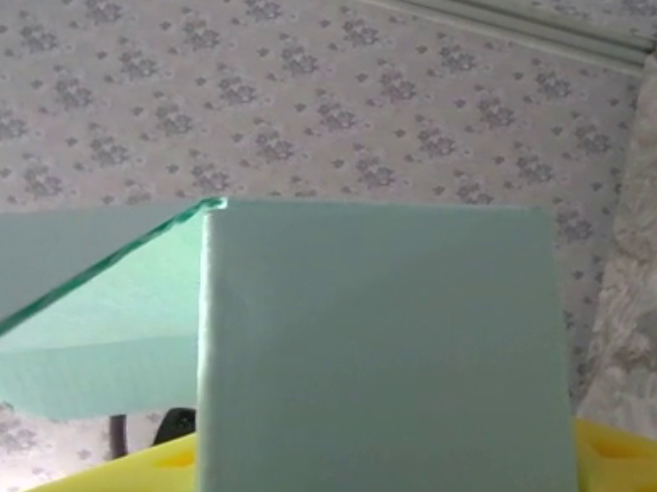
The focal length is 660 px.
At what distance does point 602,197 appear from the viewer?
80.3 centimetres

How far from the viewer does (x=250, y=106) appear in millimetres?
830

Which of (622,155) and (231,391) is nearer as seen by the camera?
(231,391)

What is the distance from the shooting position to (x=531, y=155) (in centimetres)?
81.2

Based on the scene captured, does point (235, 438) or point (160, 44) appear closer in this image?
point (235, 438)

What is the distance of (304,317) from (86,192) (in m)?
0.812

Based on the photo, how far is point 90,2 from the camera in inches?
33.28

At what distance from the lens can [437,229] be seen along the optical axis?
0.240 ft

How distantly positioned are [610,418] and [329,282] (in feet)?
2.139

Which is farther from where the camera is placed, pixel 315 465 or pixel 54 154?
pixel 54 154

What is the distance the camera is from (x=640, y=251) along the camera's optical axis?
650 mm

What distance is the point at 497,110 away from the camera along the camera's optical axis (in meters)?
0.819

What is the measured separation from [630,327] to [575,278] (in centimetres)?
16.6

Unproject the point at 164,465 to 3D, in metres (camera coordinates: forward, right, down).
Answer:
(0.082, -0.019, 0.026)

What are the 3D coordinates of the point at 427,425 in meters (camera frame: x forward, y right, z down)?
(0.069, 0.010, 0.019)

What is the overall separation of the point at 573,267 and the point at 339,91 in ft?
1.204

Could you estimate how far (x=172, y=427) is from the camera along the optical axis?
0.341 meters

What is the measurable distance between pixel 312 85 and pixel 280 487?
31.33 inches

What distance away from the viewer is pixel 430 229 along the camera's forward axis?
7.3 cm

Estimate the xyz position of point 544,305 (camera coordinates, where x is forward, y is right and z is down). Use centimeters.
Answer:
(7.2, 2.4, 0.7)

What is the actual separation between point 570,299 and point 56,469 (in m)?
0.630
